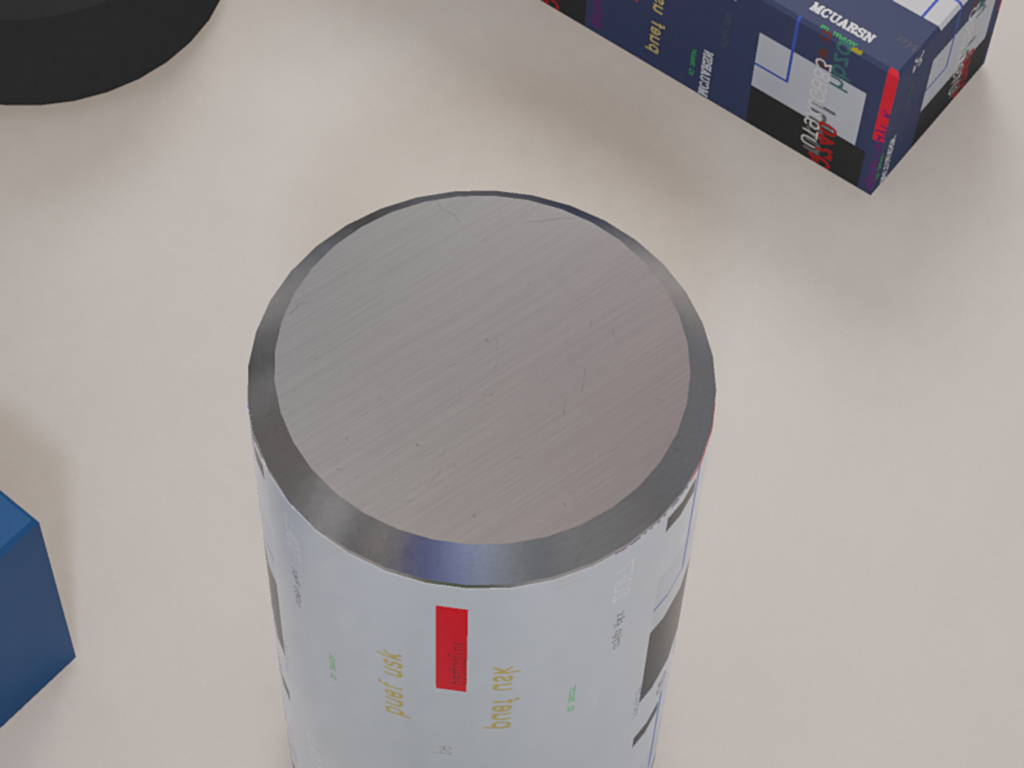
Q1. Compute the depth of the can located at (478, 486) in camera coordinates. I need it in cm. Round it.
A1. approx. 34 centimeters

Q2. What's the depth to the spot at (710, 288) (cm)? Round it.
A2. approx. 51 centimeters

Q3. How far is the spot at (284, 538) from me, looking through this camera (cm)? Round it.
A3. approx. 35 centimeters

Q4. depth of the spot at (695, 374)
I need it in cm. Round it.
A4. approx. 35 centimeters

